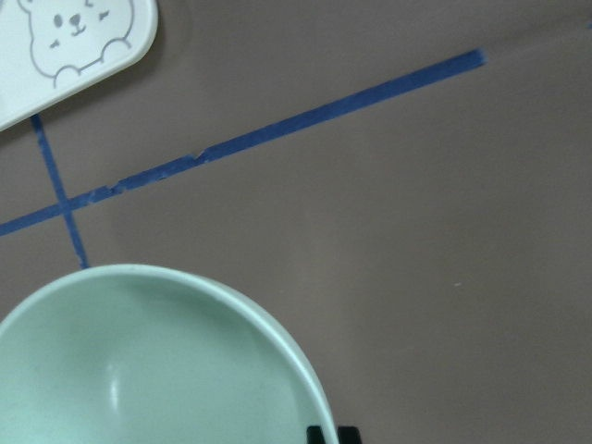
**Question:** what is distance of pixel (x=94, y=119) to the camera
A) 0.178 metres
B) 0.327 metres
C) 0.603 metres
D) 0.096 metres
**Answer:** B

**Question:** what is distance of pixel (x=279, y=164) to the camera
A) 0.286 metres
B) 0.543 metres
**Answer:** A

**Question:** what is distance of pixel (x=434, y=298) to the camera
A) 0.059 metres
B) 0.126 metres
C) 0.028 metres
D) 0.267 metres
**Answer:** D

**Question:** what is distance of pixel (x=39, y=273) to the camera
A) 0.177 metres
B) 0.370 metres
**Answer:** B

**Question:** what is distance of pixel (x=155, y=141) to the camera
A) 0.173 metres
B) 0.313 metres
C) 0.566 metres
**Answer:** B

**Question:** what is distance of pixel (x=88, y=136) to the camera
A) 0.684 metres
B) 0.332 metres
C) 0.161 metres
D) 0.078 metres
**Answer:** B

**Question:** What is the true 3D distance from pixel (x=94, y=119) to pixel (x=88, y=136)? Use meters.
**Answer:** 0.014 metres

**Question:** What's the depth of pixel (x=484, y=314) in this frame?
A) 1.168 metres
B) 0.122 metres
C) 0.550 metres
D) 0.259 metres
**Answer:** D

